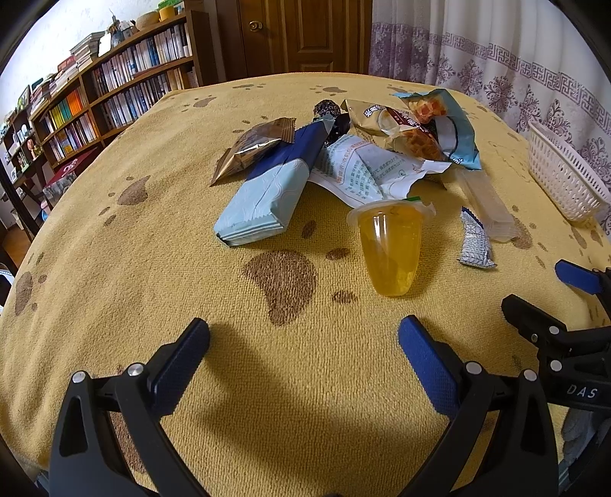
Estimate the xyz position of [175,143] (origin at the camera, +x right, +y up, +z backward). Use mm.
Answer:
(-149, 127, -225)

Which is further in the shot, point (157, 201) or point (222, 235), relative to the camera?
point (157, 201)

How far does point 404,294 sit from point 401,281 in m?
0.016

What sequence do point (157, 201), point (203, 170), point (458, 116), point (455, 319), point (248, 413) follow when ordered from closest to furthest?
point (248, 413), point (455, 319), point (458, 116), point (157, 201), point (203, 170)

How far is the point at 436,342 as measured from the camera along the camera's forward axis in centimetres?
7.9

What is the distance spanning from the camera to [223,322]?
0.113 meters

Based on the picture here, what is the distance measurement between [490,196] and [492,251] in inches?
1.96

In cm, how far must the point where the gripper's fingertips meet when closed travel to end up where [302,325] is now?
1.8

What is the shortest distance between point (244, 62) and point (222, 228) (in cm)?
136.6

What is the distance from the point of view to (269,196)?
0.117 m

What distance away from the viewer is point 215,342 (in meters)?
0.106

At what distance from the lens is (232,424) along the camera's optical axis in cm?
8.2

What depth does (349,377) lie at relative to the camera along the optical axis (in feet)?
0.315

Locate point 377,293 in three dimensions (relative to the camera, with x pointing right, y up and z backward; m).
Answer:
(0.040, -0.022, -0.121)

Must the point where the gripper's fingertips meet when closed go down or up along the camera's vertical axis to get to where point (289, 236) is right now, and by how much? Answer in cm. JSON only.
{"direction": "up", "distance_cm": 4.5}

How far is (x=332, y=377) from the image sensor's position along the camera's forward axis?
9.7 centimetres

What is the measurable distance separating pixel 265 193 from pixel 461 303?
0.129m

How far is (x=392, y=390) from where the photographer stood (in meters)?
0.090

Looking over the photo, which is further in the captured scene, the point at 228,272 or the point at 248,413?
the point at 228,272

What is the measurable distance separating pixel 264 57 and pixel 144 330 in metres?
1.403

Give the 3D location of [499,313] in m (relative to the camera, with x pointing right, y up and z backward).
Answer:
(0.124, -0.039, -0.106)

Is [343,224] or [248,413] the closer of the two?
[248,413]

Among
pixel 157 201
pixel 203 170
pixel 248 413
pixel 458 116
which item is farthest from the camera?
pixel 203 170

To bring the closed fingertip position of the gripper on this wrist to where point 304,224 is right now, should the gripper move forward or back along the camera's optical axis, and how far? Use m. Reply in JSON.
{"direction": "forward", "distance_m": 0.020}

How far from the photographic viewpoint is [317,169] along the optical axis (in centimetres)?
15.0

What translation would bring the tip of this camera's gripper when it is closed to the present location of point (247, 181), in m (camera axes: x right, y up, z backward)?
(-0.037, 0.082, -0.018)

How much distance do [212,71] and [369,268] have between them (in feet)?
4.548
